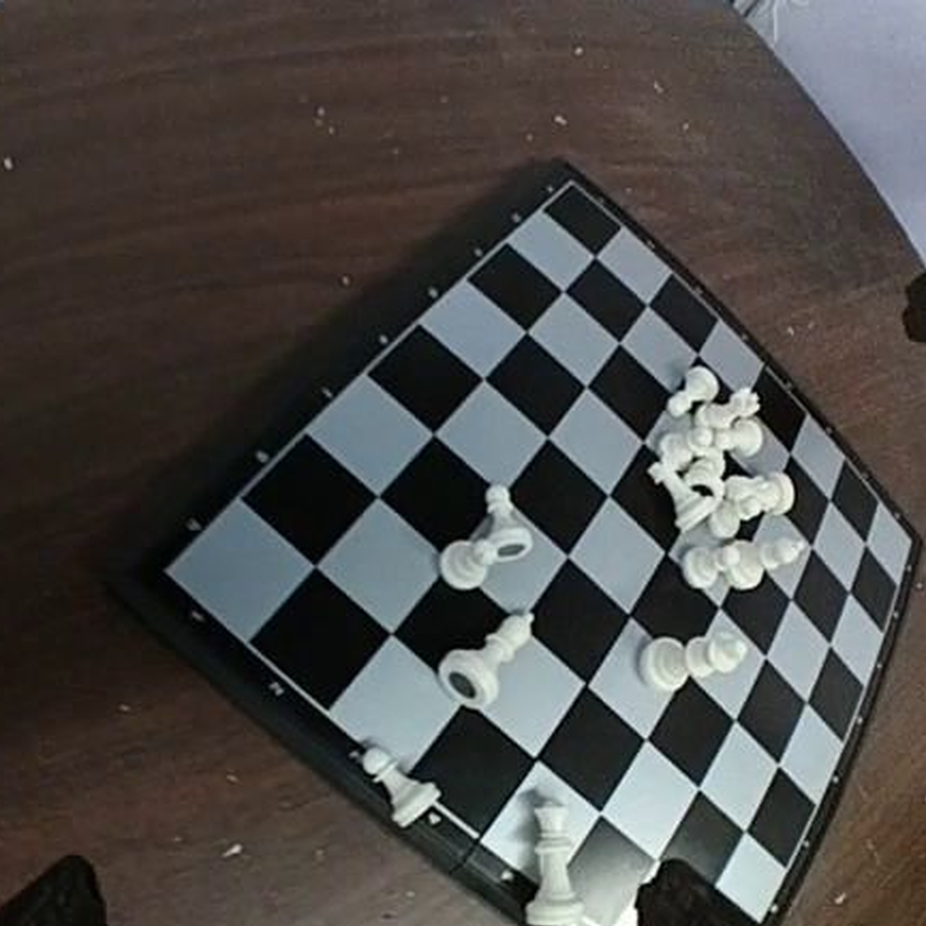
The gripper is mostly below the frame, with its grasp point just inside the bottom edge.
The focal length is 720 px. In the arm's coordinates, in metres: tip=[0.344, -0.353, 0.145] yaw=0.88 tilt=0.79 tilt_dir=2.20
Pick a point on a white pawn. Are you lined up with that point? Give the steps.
White pawn: at (411, 796)
Going straight down, the gripper lands at: (269, 833)
Gap right in the image ≈ 0.038 m
Gap up in the image ≈ 0.013 m
Image right, in the arm's axes = (cos(yaw), sin(yaw)) = (cos(0.88), sin(0.88)) = (0.637, 0.771)
Image up, in the arm's axes = (-sin(yaw), cos(yaw)) = (-0.771, 0.637)
Move = gap right × image right + gap up × image up = 0.038 × (0.637, 0.771) + 0.013 × (-0.771, 0.637) = (0.014, 0.038) m
Goal = tip + move = (0.344, -0.353) + (0.014, 0.038) = (0.358, -0.315) m
Length of the move = √(0.014² + 0.038²) = 0.040 m
Lined up (within 0.02 m)? 0.040 ≥ 0.02, so no
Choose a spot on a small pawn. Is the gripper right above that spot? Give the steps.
Small pawn: at (700, 383)
Going straight down, the gripper lands at: (269, 833)
Gap right in the image ≈ 0.165 m
Gap up in the image ≈ 0.172 m
Image right, in the arm's axes = (cos(yaw), sin(yaw)) = (cos(0.88), sin(0.88)) = (0.637, 0.771)
Image up, in the arm's axes = (-sin(yaw), cos(yaw)) = (-0.771, 0.637)
Move = gap right × image right + gap up × image up = 0.165 × (0.637, 0.771) + 0.172 × (-0.771, 0.637) = (-0.028, 0.237) m
Goal = tip + move = (0.344, -0.353) + (-0.028, 0.237) = (0.316, -0.116) m
Length of the move = √((-0.028)² + 0.237²) = 0.239 m
Lined up (within 0.02 m)? 0.239 ≥ 0.02, so no
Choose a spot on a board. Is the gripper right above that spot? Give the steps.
Board: at (520, 364)
Going straight down, the gripper lands at: (269, 833)
Gap right in the image ≈ 0.083 m
Gap up in the image ≈ 0.168 m
Image right, in the arm's axes = (cos(yaw), sin(yaw)) = (cos(0.88), sin(0.88)) = (0.637, 0.771)
Image up, in the arm's axes = (-sin(yaw), cos(yaw)) = (-0.771, 0.637)
Move = gap right × image right + gap up × image up = 0.083 × (0.637, 0.771) + 0.168 × (-0.771, 0.637) = (-0.077, 0.171) m
Goal = tip + move = (0.344, -0.353) + (-0.077, 0.171) = (0.267, -0.182) m
Length of the move = √((-0.077)² + 0.171²) = 0.188 m
Lined up (within 0.02 m)? 0.188 ≥ 0.02, so no
